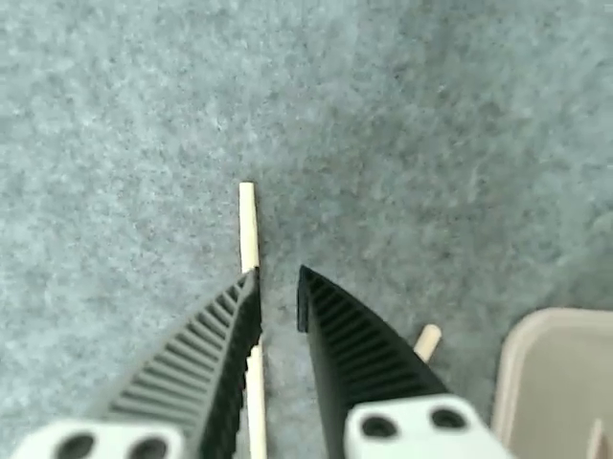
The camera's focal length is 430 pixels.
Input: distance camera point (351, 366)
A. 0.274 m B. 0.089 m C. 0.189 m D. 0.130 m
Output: B
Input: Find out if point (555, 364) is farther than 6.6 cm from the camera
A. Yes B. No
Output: A
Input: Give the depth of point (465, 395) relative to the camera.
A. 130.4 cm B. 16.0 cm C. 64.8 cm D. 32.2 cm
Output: B
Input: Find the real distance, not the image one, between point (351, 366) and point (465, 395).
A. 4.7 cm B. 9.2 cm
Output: B
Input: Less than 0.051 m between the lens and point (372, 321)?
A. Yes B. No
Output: B
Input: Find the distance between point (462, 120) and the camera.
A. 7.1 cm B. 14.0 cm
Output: B
